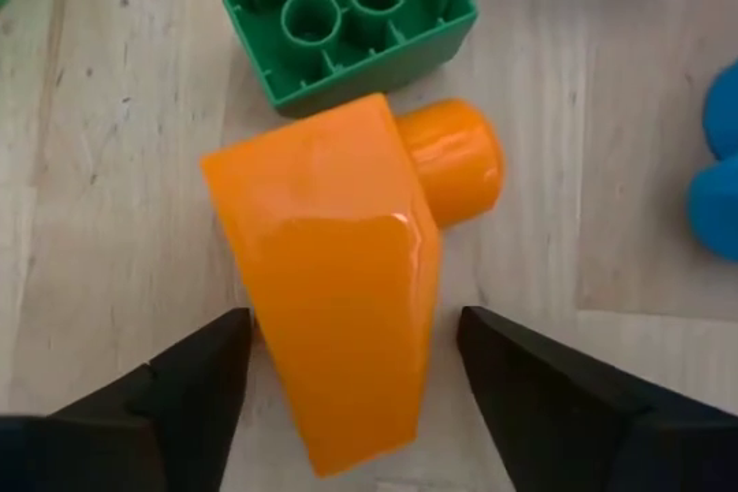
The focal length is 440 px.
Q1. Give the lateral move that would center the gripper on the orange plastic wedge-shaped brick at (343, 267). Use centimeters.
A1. Left 0.5 centimetres

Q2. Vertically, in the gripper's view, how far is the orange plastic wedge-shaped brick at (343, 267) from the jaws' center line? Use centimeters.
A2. Up 2.4 centimetres

